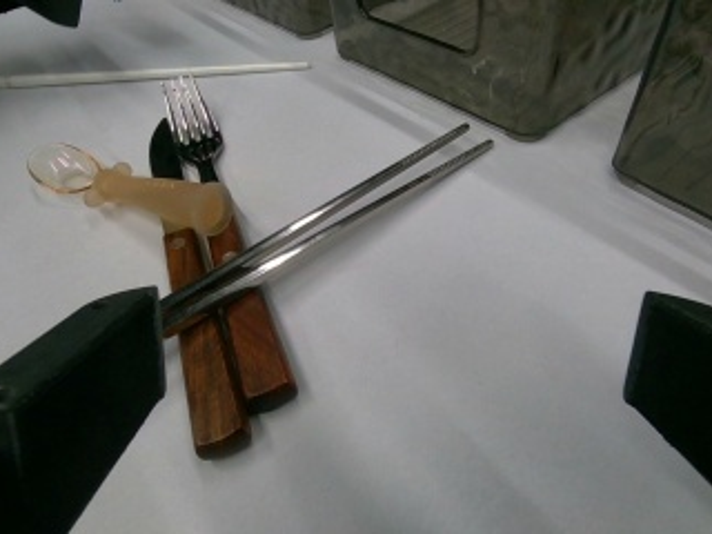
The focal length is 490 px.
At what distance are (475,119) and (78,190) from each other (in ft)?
0.646

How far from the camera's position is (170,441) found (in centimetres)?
14.4

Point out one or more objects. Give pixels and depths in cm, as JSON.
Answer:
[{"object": "steel chopsticks", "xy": [319, 236], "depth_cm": 19.0}]

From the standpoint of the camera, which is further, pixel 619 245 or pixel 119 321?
pixel 619 245

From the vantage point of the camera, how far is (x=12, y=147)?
0.279m

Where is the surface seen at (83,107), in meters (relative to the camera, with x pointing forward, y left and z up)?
(0.301, 0.173, 0.101)

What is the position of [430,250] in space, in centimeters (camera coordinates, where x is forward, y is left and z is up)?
(18.3, -2.8, 0.6)

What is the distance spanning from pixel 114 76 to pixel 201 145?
134 mm

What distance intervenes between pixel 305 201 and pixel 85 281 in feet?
0.318

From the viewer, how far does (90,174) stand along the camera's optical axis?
0.237 m

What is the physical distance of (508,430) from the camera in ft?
0.442

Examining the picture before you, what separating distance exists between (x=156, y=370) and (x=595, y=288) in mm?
139

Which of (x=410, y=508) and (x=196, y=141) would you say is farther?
(x=196, y=141)

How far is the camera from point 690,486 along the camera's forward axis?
120 mm

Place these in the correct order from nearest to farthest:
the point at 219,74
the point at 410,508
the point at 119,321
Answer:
the point at 119,321, the point at 410,508, the point at 219,74

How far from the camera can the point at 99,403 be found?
0.069 m

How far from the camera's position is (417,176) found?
0.213 meters

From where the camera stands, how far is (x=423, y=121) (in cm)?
24.0
